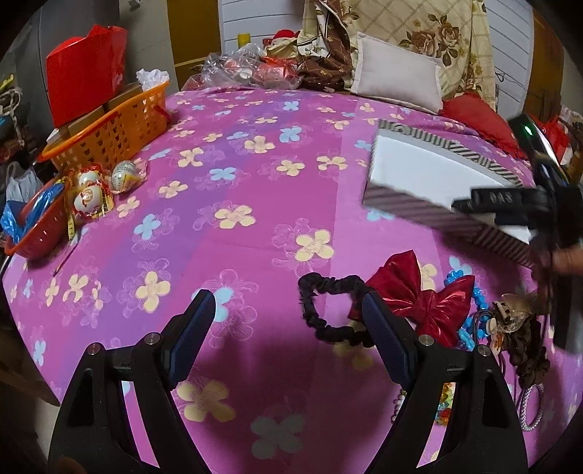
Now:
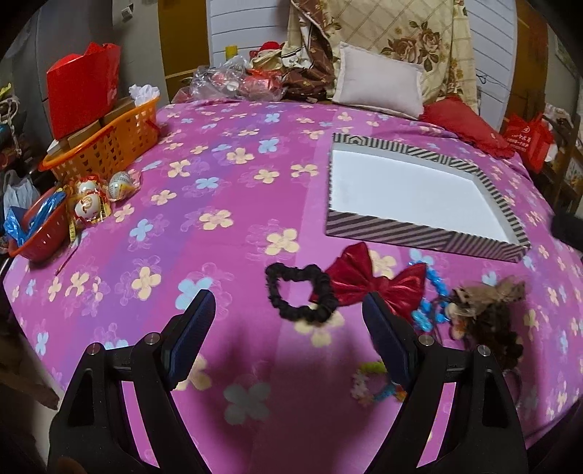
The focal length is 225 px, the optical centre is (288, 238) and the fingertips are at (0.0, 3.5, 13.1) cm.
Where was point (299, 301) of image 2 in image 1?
[337, 319]
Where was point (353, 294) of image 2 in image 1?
[399, 309]
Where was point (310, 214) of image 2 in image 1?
[344, 213]
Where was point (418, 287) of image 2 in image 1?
[463, 302]
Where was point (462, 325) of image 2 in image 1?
[500, 341]
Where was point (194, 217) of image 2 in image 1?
[208, 213]
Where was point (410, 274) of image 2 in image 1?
[457, 288]
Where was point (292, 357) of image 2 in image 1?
[329, 384]
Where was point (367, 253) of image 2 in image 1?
[415, 263]
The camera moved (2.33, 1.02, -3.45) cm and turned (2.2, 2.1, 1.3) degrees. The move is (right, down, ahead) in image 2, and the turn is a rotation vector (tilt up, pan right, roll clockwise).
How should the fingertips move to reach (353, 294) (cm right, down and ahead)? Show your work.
Same point in image 1: (399, 309)
Lens distortion: too large to triangulate
Depth ≈ 18.7 cm
Right of the camera ≈ 5.8 cm
Down from the camera ≈ 4.9 cm
Offset = (right, down, depth) − fingertips = (5.8, 4.9, 18.7) − (0.0, 3.5, 13.1) = (5.8, 1.4, 5.6) cm
Between the fingers? no
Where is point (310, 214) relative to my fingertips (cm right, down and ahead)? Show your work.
Same point in image 1: (344, 213)
Lens distortion: small
With the camera's turn undone = (344, 213) rotated by (-2.2, -2.1, -1.3) degrees = (335, 221)
Disparity in x = 335 − 310 = 25 px
Pixels from centre = 335 − 288 = 47 px
Depth = (focal length × move right − pixels from centre × move ahead) ÷ disparity = (225 × 2.33 − 47 × (-3.45)) ÷ 25 = (524.25 − (-162.15)) ÷ 25 = 686.4 ÷ 25 = 27.5 cm
Right of the camera = (x − centre x) × depth ÷ focal length = (310 − 288) × 27.5 ÷ 225 = 2.7 cm
Down from the camera = (y − centre y) × depth ÷ focal length = (214 − 238) × 27.5 ÷ 225 = -2.9 cm
Offset = (right, down, depth) − fingertips = (2.7, -2.9, 27.5) − (0.0, 3.5, 13.1) = (2.7, -6.4, 14.4) cm
Between the fingers? no
